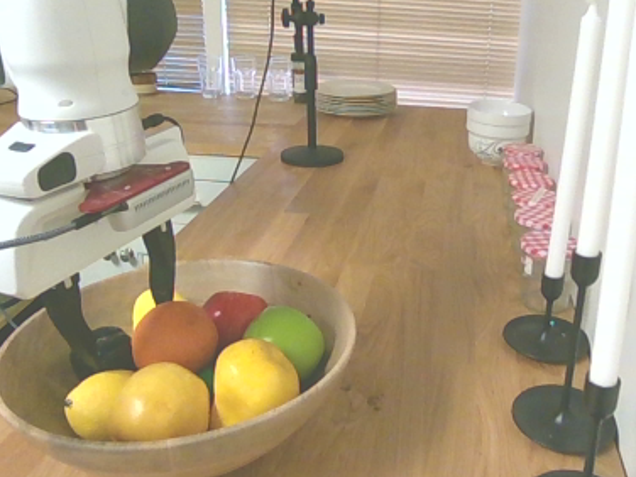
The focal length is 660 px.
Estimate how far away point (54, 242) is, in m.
0.514
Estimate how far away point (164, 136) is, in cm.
60.9
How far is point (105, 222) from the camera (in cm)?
55.5
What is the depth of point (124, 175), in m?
0.549
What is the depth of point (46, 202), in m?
0.492
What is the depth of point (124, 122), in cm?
52.5
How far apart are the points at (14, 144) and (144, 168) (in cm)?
11.3
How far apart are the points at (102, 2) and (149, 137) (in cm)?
14.6
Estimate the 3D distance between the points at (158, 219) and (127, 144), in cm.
10.1
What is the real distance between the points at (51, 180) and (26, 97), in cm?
6.7
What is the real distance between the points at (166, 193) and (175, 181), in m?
0.014
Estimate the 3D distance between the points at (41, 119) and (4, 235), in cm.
9.0
